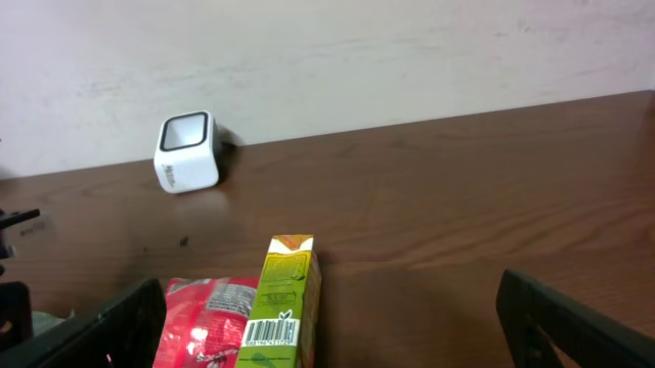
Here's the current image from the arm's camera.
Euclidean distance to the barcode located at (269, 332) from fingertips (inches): 6
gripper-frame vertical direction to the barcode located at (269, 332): down
